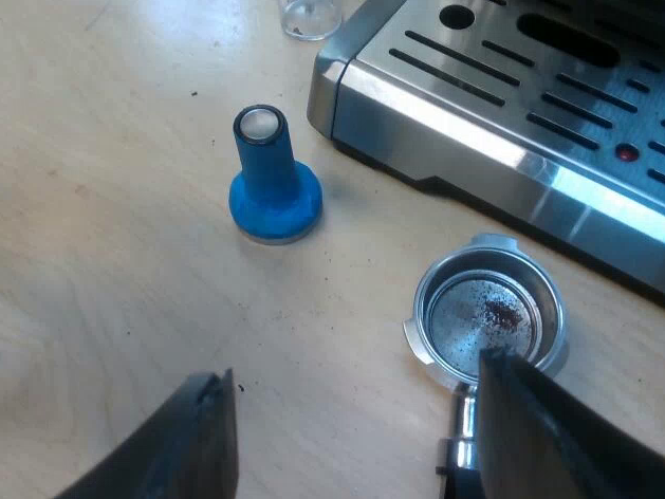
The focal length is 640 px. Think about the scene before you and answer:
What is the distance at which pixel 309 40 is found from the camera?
42.4 cm

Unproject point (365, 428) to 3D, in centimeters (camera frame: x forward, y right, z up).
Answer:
(29.9, 1.5, -8.3)

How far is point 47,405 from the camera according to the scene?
1.021 ft

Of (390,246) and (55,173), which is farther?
(55,173)

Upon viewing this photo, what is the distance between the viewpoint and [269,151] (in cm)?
30.1

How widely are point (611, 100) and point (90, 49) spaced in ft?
1.042

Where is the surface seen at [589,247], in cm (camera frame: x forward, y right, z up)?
(30.8, 12.2, 0.1)

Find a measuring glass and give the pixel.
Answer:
[310,16]

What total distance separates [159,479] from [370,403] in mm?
233

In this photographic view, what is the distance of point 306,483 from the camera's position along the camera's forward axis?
28.8 cm

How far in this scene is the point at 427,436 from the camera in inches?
11.68

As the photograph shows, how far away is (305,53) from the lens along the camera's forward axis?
0.418 m

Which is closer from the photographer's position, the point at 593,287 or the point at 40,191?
the point at 593,287

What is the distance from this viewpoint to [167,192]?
36.9 centimetres

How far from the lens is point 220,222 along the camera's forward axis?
35.8cm

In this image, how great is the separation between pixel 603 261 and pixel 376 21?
17.2cm

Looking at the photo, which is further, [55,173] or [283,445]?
[55,173]

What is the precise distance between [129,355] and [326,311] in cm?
10.0
